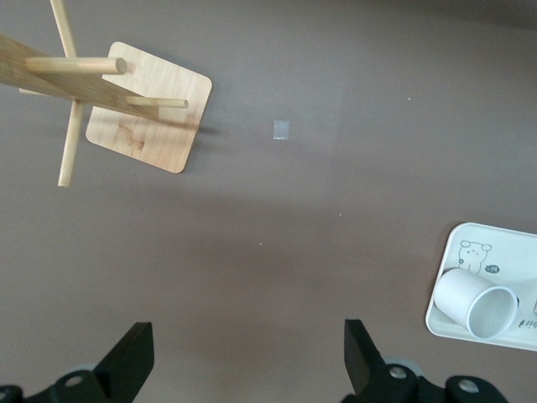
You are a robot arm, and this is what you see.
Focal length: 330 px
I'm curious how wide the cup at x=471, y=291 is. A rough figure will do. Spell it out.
Nine centimetres

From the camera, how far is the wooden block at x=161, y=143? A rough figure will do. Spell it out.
Fifty-two centimetres

